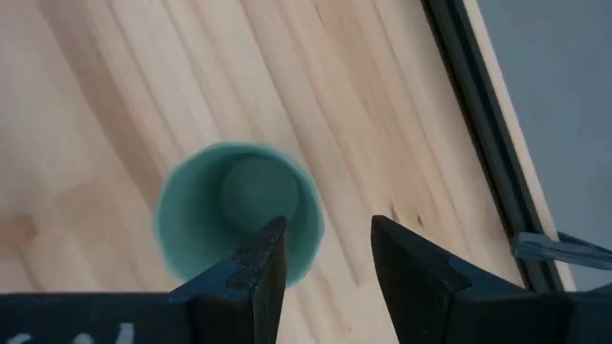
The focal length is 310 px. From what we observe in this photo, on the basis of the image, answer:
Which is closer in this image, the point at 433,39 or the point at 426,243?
the point at 426,243

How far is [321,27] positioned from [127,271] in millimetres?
265

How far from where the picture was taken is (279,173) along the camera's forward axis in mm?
260

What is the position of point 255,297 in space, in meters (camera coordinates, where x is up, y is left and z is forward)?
(-0.024, 0.009, 0.060)

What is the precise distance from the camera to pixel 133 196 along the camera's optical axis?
0.26m

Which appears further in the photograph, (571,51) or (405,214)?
(571,51)

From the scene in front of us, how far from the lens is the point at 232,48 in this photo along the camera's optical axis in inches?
9.79

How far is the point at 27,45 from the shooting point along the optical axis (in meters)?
0.24

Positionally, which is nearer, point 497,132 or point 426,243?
point 426,243

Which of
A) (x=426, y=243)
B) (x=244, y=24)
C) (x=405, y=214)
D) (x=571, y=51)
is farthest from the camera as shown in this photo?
(x=571, y=51)

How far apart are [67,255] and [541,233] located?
0.41m

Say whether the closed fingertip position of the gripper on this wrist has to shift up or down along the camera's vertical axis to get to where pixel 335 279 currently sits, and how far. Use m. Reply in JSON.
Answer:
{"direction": "down", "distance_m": 0.076}

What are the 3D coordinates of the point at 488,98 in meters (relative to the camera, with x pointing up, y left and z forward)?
(0.060, -0.149, 0.248)

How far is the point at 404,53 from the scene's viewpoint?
0.26 metres

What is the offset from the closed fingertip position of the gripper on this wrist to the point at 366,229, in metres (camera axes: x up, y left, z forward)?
(-0.031, -0.045, 0.160)

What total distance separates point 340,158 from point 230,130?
0.10m

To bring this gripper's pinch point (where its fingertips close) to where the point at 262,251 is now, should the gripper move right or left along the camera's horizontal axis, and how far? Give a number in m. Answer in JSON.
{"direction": "left", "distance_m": 0.021}

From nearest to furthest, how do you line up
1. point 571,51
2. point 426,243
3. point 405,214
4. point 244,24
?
point 426,243, point 244,24, point 405,214, point 571,51

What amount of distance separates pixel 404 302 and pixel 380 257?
0.02 m

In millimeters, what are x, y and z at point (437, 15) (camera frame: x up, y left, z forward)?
(124, -106, 242)

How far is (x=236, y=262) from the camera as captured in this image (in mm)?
70

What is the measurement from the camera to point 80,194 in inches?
10.15

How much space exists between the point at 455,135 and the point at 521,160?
0.180 feet

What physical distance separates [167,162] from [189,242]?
0.10 metres

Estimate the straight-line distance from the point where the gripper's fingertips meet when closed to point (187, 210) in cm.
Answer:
11.5

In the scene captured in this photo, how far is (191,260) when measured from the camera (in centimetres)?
17.5

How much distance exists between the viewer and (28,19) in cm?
24.1
